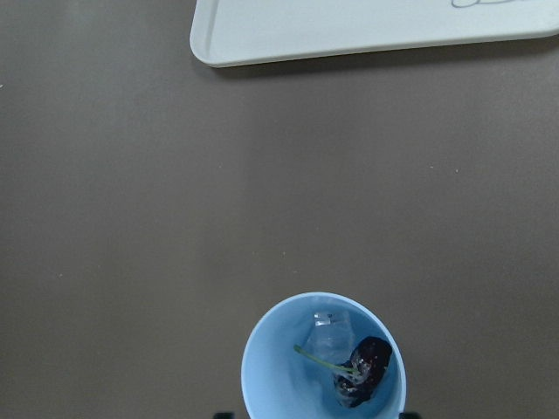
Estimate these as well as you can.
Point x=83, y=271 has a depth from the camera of 35 cm.
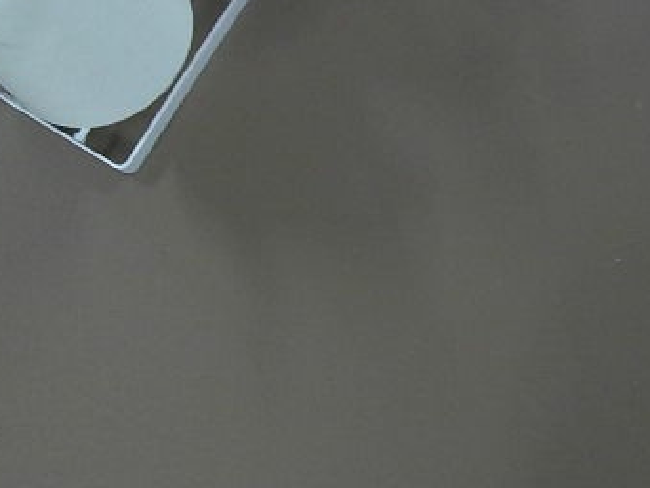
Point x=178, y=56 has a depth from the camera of 31 cm.
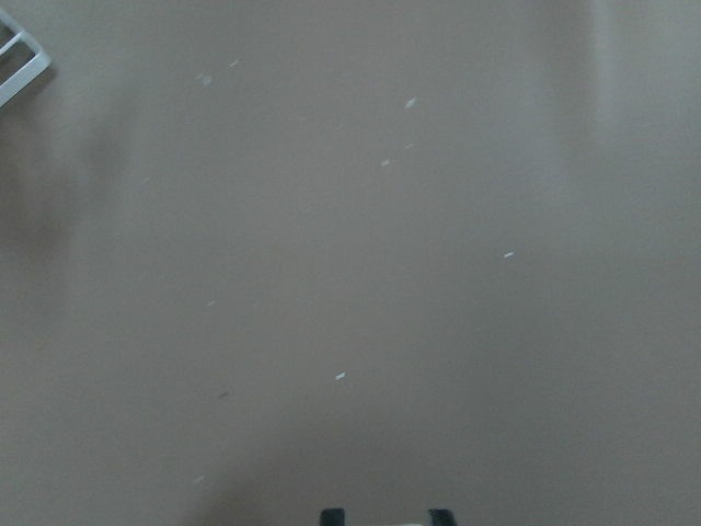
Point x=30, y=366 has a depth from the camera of 35 cm.
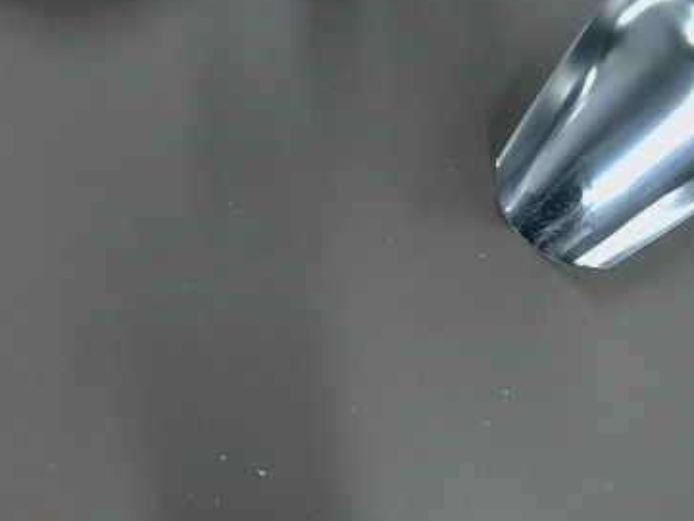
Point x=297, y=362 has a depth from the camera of 42 cm.
